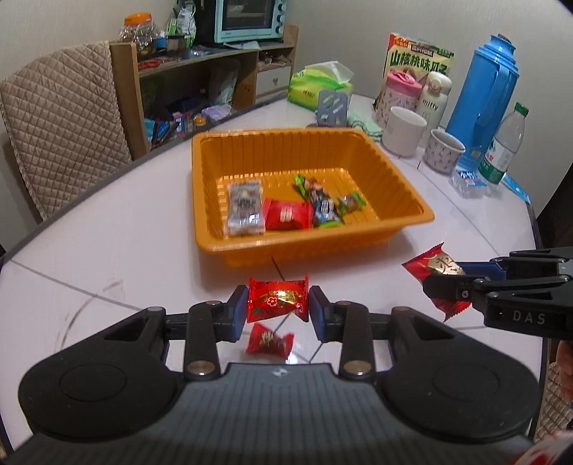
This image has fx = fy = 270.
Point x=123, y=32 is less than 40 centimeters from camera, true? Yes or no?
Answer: No.
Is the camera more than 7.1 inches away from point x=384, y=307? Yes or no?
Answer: Yes.
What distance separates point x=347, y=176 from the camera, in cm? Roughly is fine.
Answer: 43
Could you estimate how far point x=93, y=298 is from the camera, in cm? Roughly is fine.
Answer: 24
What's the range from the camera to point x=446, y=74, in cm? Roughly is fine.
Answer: 54
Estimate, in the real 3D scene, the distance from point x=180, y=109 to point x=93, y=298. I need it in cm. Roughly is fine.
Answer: 107
